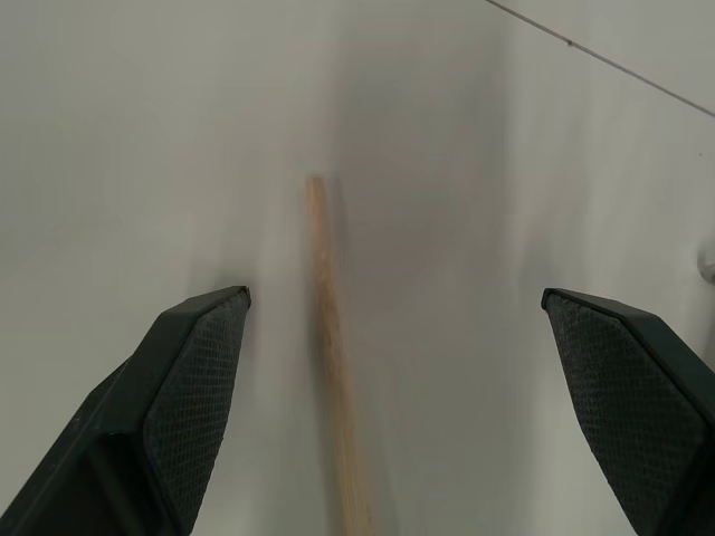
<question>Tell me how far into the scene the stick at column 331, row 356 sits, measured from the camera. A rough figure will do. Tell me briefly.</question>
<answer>Around 11 cm.</answer>
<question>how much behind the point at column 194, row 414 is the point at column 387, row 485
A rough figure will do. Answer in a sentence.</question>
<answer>I'd say 4 cm.</answer>
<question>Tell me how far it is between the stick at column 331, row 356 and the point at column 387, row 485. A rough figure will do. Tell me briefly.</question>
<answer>approx 3 cm</answer>
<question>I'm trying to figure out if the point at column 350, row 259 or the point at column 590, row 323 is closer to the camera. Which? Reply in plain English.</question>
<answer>The point at column 590, row 323, by the look of it.</answer>
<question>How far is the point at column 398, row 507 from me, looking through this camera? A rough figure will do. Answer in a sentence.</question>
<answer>The point at column 398, row 507 sits about 10 cm away.</answer>
